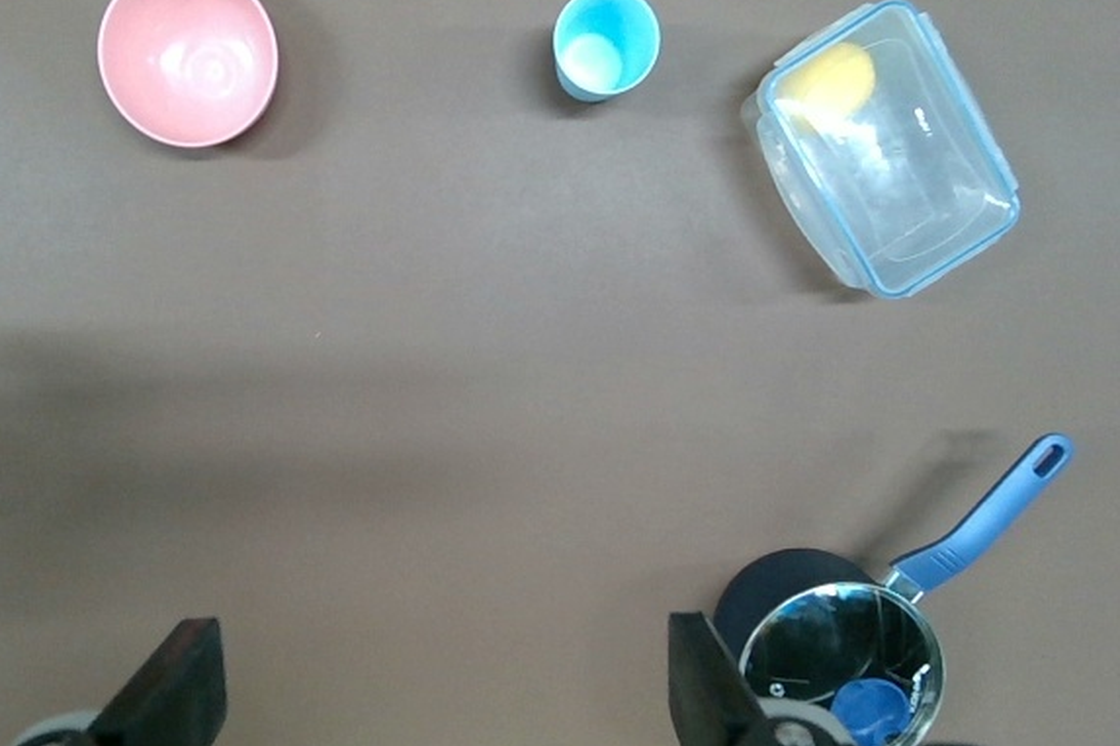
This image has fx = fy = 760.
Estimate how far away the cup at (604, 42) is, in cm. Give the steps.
Real size ≈ 8.0 cm
Edges: (554, 42), (659, 42)
Size in pixels = 659 − 554 = 105 px
Depth = focal length × real size / size in pixels = 760 × 8.0 / 105 = 57.9 cm
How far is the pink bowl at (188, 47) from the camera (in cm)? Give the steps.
Real size ≈ 13.0 cm
Edges: (98, 54), (276, 54)
Size in pixels = 276 − 98 = 178 px
Depth = focal length × real size / size in pixels = 760 × 13.0 / 178 = 55.5 cm
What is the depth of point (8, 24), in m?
0.602
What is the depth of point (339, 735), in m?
0.694
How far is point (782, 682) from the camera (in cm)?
65.5
